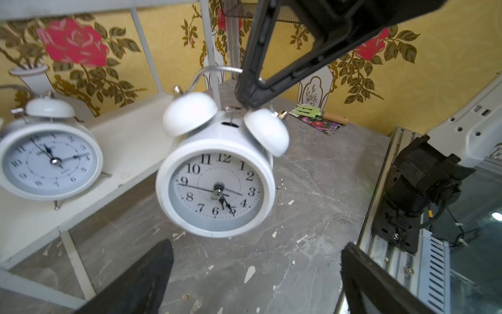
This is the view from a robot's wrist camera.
Please tell me the depth of the round white twin-bell alarm clock at (51, 155) as seen from the camera. No need to be exact.
18 cm.
Should the TCP slide left or right to align with the round white twin-bell alarm clock at (51, 155)?
Left.
